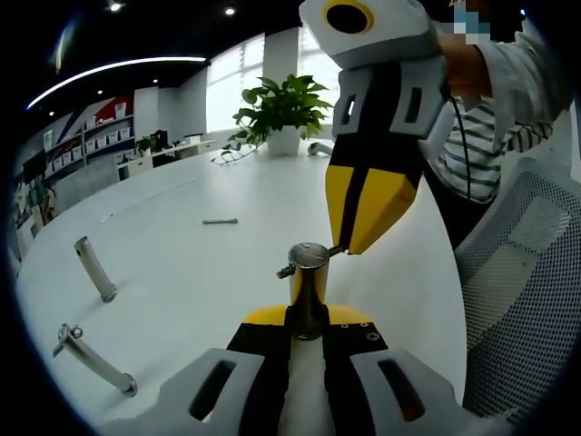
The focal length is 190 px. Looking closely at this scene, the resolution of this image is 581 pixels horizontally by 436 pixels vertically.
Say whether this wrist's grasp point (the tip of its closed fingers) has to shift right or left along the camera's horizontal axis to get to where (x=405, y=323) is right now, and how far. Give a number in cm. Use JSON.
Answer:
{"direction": "right", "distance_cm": 7.1}

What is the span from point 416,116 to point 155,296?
0.23 metres

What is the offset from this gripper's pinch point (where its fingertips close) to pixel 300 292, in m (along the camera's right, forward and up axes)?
(-0.006, -0.029, 0.025)

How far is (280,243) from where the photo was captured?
0.678 ft

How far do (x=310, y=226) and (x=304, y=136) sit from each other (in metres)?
0.76

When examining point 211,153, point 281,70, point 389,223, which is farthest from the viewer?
point 281,70

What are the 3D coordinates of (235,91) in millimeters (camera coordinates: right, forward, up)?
(-1283, 2810, 2421)

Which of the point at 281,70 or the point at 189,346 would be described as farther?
the point at 281,70

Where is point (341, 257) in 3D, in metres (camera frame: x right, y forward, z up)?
(0.038, 0.187, -0.036)

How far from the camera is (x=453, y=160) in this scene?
0.40 metres

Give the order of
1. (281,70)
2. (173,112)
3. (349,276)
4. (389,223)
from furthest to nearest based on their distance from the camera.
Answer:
(173,112) → (281,70) → (349,276) → (389,223)

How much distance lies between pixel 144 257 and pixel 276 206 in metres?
0.21

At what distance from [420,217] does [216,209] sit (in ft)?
1.09

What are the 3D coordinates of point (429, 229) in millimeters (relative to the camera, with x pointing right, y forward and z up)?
(184, 238, -12)

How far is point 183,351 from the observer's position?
0.09m

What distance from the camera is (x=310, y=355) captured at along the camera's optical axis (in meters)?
0.10

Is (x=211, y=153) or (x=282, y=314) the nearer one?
(x=282, y=314)

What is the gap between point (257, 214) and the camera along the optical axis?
270 millimetres

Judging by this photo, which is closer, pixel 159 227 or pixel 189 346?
pixel 189 346

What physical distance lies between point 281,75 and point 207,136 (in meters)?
2.23

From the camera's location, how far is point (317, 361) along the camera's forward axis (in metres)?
0.09

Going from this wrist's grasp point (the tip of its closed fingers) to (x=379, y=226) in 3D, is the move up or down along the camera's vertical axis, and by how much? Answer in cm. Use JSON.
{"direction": "up", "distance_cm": 5.6}

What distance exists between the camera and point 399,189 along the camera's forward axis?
0.257 ft

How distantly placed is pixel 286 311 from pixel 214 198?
0.980 feet

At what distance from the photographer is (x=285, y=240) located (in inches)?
8.42

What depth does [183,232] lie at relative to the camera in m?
0.22

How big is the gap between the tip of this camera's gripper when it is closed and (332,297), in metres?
0.03
